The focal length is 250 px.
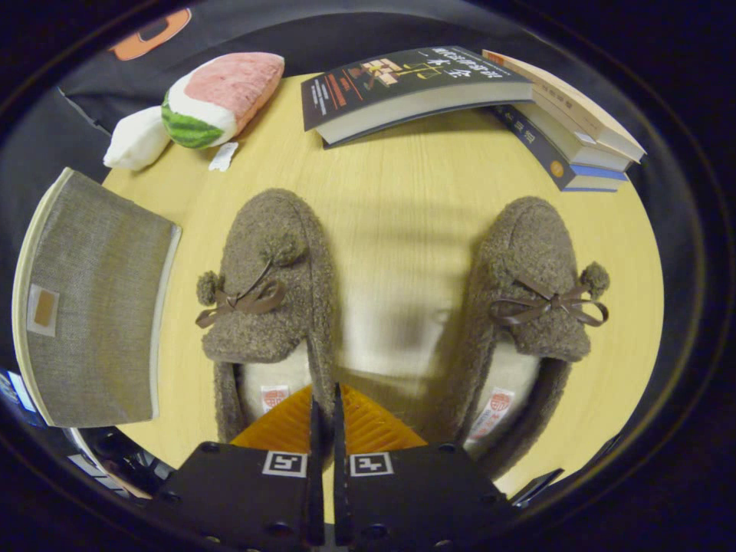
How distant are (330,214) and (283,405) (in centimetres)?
17.7

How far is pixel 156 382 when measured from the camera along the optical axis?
0.17 metres

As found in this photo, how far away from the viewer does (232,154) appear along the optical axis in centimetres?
25.1

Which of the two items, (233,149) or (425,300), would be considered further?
(233,149)

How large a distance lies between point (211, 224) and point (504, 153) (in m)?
0.35

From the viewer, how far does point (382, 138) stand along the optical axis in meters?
0.24

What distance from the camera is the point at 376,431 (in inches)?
3.48

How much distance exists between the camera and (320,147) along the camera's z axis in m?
0.24

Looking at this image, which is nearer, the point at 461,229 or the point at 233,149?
the point at 461,229

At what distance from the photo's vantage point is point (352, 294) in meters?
0.19

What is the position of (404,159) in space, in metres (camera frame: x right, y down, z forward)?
(0.041, -0.138, 0.228)

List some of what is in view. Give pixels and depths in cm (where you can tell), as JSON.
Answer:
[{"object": "bench", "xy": [399, 207], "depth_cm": 20.9}, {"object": "dark book", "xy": [407, 84]}]

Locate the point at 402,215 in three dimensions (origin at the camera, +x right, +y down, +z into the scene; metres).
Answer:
(0.030, -0.059, 0.206)

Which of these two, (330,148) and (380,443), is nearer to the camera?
(380,443)

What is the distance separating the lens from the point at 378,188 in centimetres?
21.8

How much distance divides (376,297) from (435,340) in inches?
2.27

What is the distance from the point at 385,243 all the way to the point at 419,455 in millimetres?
170

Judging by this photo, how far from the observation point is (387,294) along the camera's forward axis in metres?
0.18
